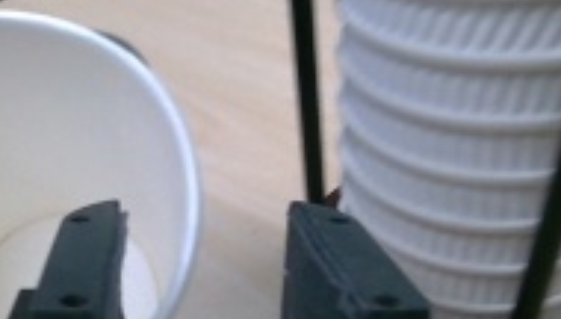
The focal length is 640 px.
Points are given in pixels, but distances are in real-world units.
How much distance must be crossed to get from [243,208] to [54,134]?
0.141 meters

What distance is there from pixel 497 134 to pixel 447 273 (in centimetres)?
4.5

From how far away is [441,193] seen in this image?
16.7cm

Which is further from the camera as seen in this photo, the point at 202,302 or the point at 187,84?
the point at 187,84

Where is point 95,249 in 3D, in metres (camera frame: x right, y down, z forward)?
(-0.024, 0.012, 0.082)

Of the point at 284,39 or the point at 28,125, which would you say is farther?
the point at 284,39

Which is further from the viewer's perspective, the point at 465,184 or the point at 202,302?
the point at 202,302

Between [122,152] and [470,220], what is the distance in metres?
0.087

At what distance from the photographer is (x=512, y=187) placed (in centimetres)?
16.1

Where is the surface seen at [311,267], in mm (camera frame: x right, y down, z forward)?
(4, 16, 95)

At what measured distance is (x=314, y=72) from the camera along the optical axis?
0.593 feet

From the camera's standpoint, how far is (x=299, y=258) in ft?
0.340

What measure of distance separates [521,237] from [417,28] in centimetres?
6.0

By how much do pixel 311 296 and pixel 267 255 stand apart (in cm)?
15.5

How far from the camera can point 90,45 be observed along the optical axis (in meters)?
0.121

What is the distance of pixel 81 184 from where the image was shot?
0.481 ft

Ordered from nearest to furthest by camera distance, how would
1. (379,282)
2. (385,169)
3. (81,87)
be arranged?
(379,282)
(81,87)
(385,169)

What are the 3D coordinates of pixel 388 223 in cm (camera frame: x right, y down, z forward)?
(2.9, 1.8, 18.5)

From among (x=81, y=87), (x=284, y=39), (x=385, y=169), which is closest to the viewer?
(x=81, y=87)

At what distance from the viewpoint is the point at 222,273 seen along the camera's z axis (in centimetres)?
24.2

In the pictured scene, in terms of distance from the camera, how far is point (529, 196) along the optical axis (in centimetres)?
16.2

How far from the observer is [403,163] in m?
0.167

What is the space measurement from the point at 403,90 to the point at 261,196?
0.128 metres
